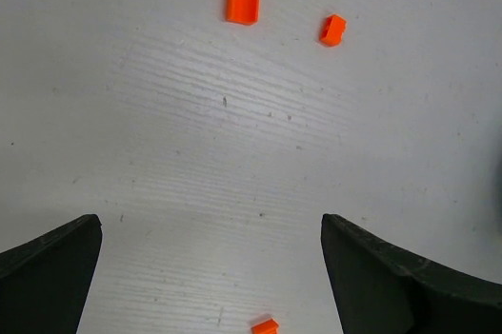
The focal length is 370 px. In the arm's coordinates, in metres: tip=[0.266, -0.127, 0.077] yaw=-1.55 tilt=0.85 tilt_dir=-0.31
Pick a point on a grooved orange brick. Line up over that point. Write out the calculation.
Grooved orange brick: at (243, 6)
Spot straight below the gripper: (171, 200)
Offset right in the picture ≈ 0.040 m
Offset up in the picture ≈ 0.107 m
Picture right, in the arm's axes = (cos(yaw), sin(yaw)) = (cos(-1.55), sin(-1.55)) = (0.021, -1.000)
Picture up, in the arm's axes = (-sin(yaw), cos(yaw)) = (1.000, 0.021)
Move = offset right × picture right + offset up × picture up = 0.040 × (0.021, -1.000) + 0.107 × (1.000, 0.021) = (0.108, -0.038) m
Target = tip + move = (0.266, -0.127) + (0.108, -0.038) = (0.374, -0.165) m
Distance to move = √(0.108² + (-0.038)²) = 0.114 m
Lined up already (within 0.02 m)? 0.114 ≥ 0.02, so no
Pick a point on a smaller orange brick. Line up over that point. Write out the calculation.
Smaller orange brick: at (331, 30)
Spot straight below the gripper: (171, 200)
Offset right in the picture ≈ 0.099 m
Offset up in the picture ≈ 0.100 m
Picture right, in the arm's axes = (cos(yaw), sin(yaw)) = (cos(-1.55), sin(-1.55)) = (0.021, -1.000)
Picture up, in the arm's axes = (-sin(yaw), cos(yaw)) = (1.000, 0.021)
Move = offset right × picture right + offset up × picture up = 0.099 × (0.021, -1.000) + 0.100 × (1.000, 0.021) = (0.102, -0.097) m
Target = tip + move = (0.266, -0.127) + (0.102, -0.097) = (0.368, -0.224) m
Distance to move = √(0.102² + (-0.097)²) = 0.141 m
Lined up already (within 0.02 m)? 0.141 ≥ 0.02, so no
